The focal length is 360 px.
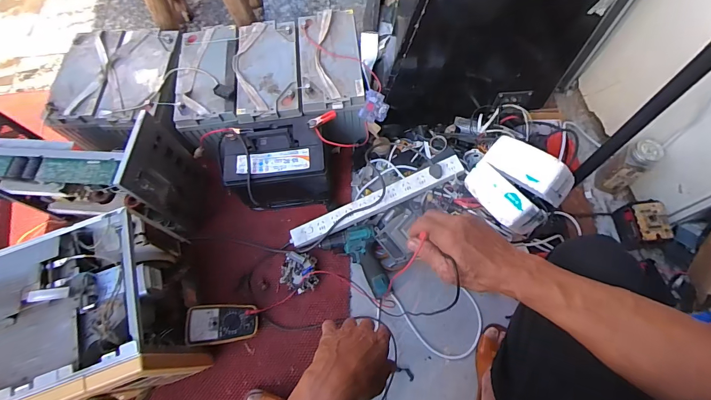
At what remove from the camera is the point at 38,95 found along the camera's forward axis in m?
1.269

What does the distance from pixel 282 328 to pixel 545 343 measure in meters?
0.646

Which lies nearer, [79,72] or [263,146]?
[263,146]

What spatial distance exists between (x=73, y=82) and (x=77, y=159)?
368mm

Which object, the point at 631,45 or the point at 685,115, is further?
the point at 631,45

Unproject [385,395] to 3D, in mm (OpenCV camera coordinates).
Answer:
(70, 456, 847)

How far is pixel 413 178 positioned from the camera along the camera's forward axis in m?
0.960

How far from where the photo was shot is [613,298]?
38.9cm

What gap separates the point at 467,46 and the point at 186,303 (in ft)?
3.266

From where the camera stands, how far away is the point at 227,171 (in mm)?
896

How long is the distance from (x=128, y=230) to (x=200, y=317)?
269 millimetres

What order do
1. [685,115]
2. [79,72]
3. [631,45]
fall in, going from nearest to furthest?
[685,115]
[631,45]
[79,72]

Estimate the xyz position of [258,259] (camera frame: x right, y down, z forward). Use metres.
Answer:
(-0.262, 0.161, 0.984)

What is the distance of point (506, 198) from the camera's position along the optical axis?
71.5cm

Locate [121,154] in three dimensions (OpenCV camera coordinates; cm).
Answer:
(-50.4, -9.7, 78.5)

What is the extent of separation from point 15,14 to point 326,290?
1.721 metres

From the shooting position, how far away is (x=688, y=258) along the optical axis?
0.871m

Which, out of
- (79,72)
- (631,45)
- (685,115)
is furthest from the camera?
(79,72)

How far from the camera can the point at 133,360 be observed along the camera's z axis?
24.84 inches

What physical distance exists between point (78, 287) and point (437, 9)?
106.4 centimetres

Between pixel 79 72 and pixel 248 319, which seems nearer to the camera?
pixel 248 319

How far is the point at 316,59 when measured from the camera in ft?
3.219

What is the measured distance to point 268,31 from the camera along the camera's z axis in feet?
3.419
